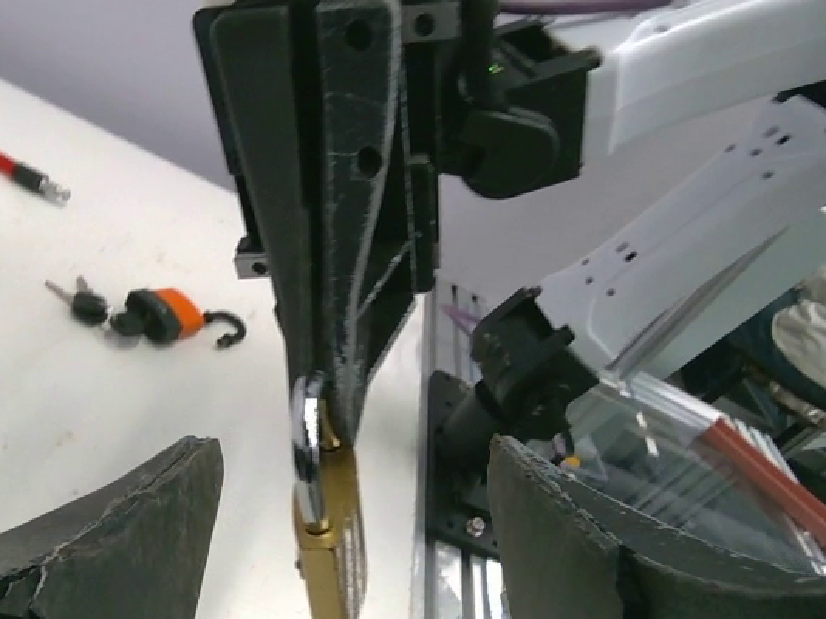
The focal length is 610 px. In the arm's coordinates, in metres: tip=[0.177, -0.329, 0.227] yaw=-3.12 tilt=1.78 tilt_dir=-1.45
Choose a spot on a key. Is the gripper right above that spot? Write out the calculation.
Key: at (88, 305)
Spot straight below the gripper: (330, 485)
Error right in the picture ≈ -0.128 m
Error up in the picture ≈ 0.263 m
Picture right, in the arm's axes = (cos(yaw), sin(yaw)) = (cos(-3.12), sin(-3.12)) = (-1.000, -0.022)
Picture up, in the arm's axes = (-sin(yaw), cos(yaw)) = (0.022, -1.000)
Move = error right × picture right + error up × picture up = -0.128 × (-1.000, -0.022) + 0.263 × (0.022, -1.000) = (0.134, -0.260) m
New position = tip + move = (0.177, -0.329) + (0.134, -0.260) = (0.311, -0.589) m
Length of the move = √(0.134² + (-0.260)²) = 0.292 m
Lined up (within 0.02 m)? 0.292 ≥ 0.02, so no
